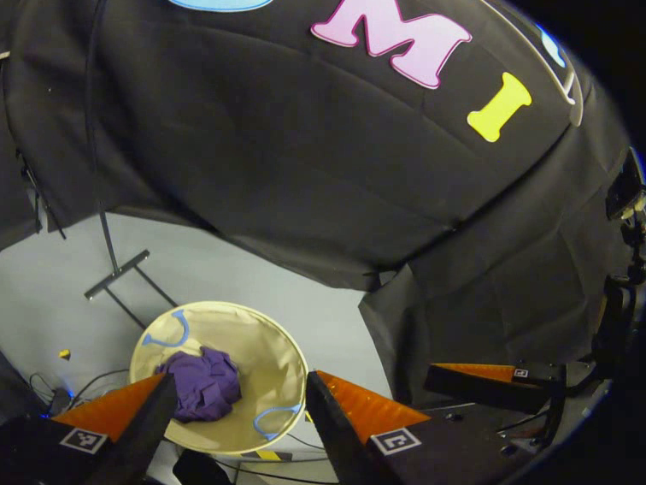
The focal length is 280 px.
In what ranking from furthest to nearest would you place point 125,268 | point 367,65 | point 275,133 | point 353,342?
point 353,342 → point 125,268 → point 275,133 → point 367,65

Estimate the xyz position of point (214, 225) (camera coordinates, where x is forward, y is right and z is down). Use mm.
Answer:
(763, -318, -60)

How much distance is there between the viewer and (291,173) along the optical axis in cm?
58.6

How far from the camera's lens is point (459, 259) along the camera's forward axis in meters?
0.601

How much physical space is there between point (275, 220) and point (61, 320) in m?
0.726

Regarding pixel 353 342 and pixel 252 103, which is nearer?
pixel 252 103

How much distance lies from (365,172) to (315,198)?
5.63 inches

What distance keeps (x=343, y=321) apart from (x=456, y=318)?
0.405m

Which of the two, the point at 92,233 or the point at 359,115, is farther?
the point at 92,233

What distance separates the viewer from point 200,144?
1.742 feet

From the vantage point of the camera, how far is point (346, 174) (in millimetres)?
571

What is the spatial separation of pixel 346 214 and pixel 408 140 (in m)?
0.256

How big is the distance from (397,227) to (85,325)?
90.8 centimetres

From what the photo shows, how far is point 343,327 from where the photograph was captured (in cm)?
88.9

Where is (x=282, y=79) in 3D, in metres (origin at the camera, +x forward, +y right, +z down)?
(0.414, -0.048, -0.334)

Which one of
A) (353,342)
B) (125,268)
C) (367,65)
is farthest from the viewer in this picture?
(353,342)

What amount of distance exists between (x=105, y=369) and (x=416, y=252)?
3.015 feet

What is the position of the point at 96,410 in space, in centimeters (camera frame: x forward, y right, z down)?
(6.2, -8.5, 8.0)

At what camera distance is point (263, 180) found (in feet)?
1.999

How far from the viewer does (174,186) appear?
0.644m

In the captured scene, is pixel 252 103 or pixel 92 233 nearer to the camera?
pixel 252 103

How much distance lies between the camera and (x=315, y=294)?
0.916 m

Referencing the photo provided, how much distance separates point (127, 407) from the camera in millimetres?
72
